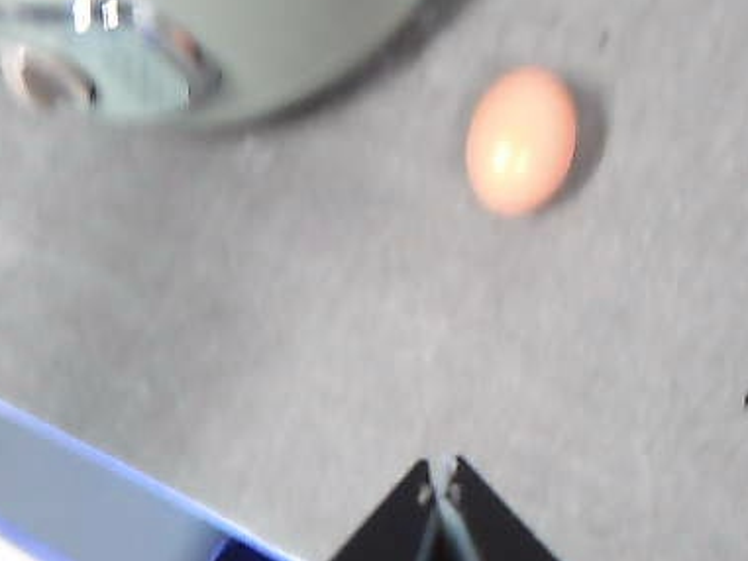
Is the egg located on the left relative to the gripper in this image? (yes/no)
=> No.
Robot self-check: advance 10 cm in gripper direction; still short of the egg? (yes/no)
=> Yes.
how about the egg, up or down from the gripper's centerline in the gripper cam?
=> Up.
